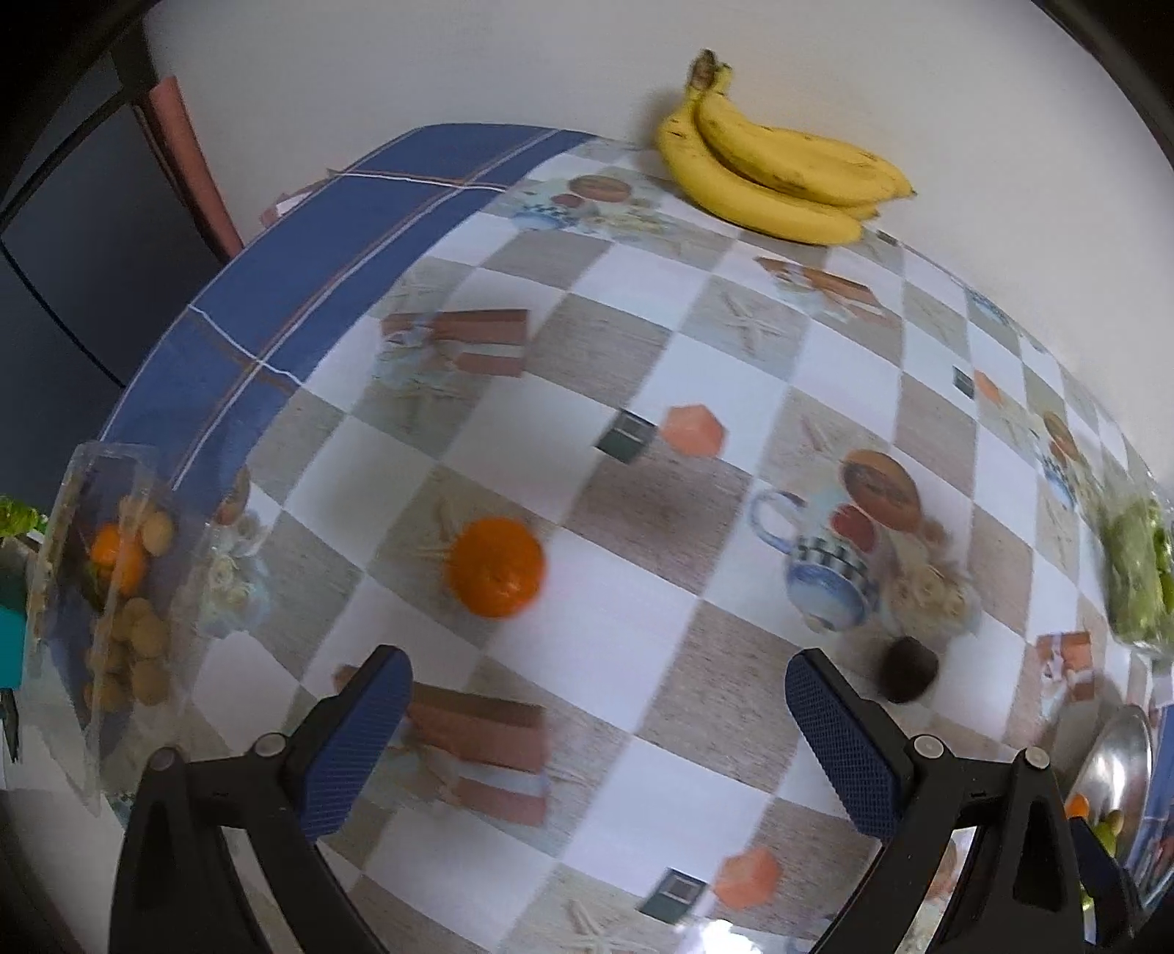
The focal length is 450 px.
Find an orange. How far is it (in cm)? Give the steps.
Position in the image: (497, 566)
Edge pixels: (459, 530), (532, 603)
Size in the image = sqrt((532 - 459)^2 + (603 - 530)^2) = 103 px
Real size ≈ 3.7 cm
Distance = focal length * real size / size in the image = 450 * 3.7 / 103 = 16.2 cm
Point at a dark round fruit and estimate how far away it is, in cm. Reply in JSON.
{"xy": [908, 668], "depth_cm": 14.5}
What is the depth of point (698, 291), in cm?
23.7
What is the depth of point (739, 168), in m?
0.242
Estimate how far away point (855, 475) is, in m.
0.196
